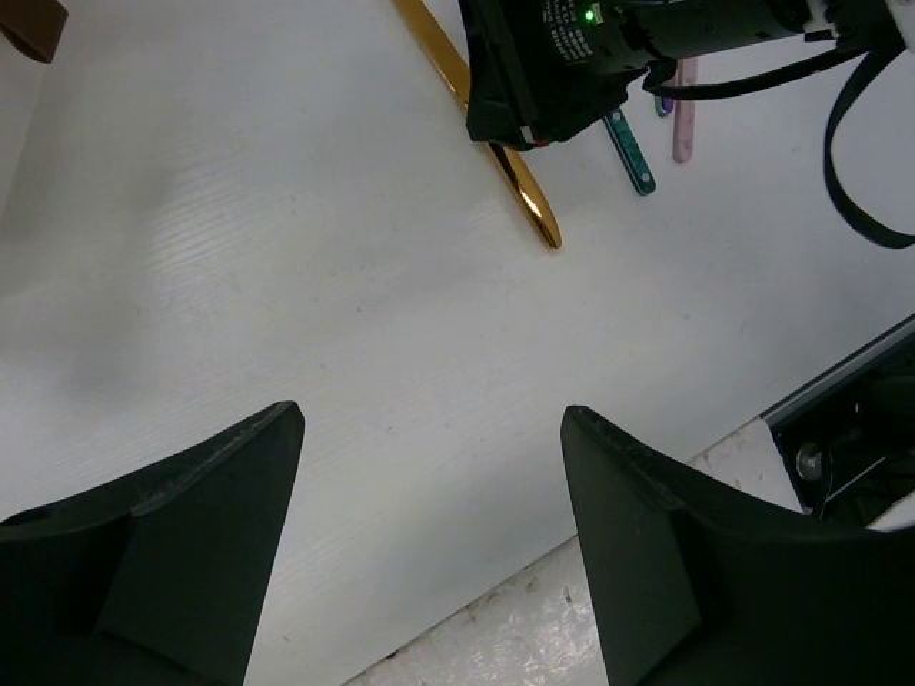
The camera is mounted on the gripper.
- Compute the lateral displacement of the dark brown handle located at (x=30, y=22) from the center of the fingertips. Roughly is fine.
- Left: 14 centimeters
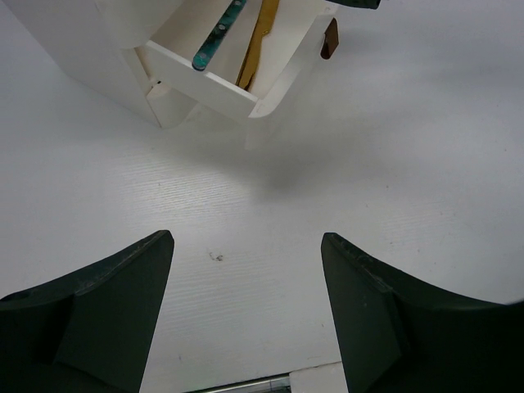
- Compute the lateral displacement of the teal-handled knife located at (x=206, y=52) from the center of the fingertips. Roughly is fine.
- Left: 4 centimeters
